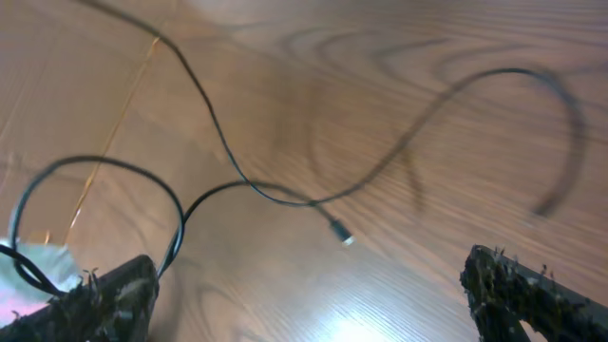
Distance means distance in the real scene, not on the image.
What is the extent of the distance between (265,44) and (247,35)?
68 mm

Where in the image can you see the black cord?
(286, 201)

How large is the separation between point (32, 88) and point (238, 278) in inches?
27.86

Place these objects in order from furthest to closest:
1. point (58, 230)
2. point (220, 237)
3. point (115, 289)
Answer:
point (58, 230)
point (220, 237)
point (115, 289)

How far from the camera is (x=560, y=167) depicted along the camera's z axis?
0.298 metres

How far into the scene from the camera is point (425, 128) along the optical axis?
38.5cm

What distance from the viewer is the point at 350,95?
0.461m

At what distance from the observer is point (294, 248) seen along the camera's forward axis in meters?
0.447

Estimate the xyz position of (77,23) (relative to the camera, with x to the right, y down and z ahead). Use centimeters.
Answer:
(-55.3, -36.2, 75.4)

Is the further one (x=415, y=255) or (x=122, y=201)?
(x=122, y=201)

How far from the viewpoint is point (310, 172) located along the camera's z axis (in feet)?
1.529

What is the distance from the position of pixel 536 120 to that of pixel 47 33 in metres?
0.977

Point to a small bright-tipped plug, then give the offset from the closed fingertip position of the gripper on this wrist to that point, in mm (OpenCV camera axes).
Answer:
(339, 237), offset (52, 55, 318)

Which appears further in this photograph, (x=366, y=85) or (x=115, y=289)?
(x=366, y=85)

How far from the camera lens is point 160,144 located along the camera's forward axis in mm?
734

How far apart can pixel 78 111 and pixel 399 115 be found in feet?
2.757

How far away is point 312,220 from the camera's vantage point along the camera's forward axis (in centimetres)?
44.3

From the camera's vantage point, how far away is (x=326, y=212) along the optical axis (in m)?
0.434

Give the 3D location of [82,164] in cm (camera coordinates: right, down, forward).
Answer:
(-62.4, -1.4, 87.1)
